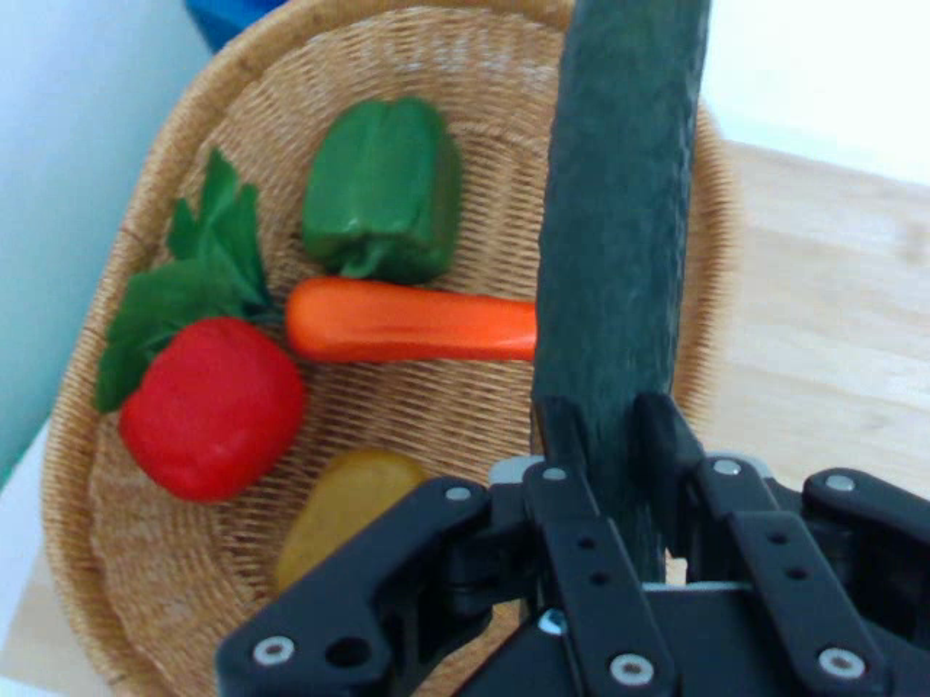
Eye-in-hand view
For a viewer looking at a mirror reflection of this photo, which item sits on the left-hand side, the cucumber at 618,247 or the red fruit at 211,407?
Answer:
the cucumber
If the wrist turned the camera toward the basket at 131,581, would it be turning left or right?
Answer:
left
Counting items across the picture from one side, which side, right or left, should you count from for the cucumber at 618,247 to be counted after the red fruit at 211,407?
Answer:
left
